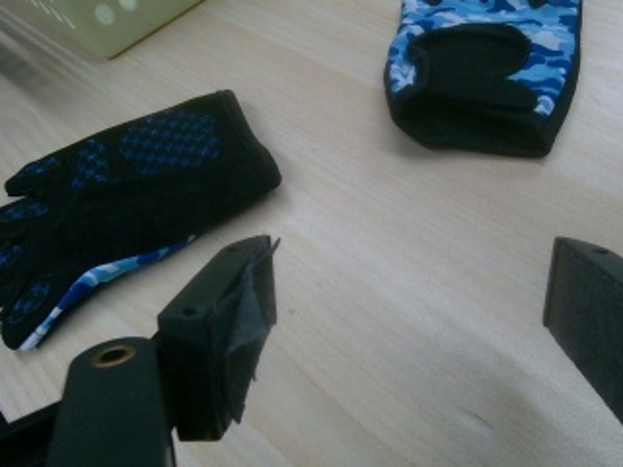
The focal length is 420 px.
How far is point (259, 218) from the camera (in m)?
0.169
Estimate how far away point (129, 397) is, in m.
0.055
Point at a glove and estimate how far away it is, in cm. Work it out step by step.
Pixel: (481, 63)
Edges: (386, 78), (575, 78)
Apparent size = 575 − 386 = 189 px
True size ≈ 8.0 cm
Depth = focal length × true size / apparent size = 420 × 8.0 / 189 = 17.8 cm
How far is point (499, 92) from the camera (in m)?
0.168
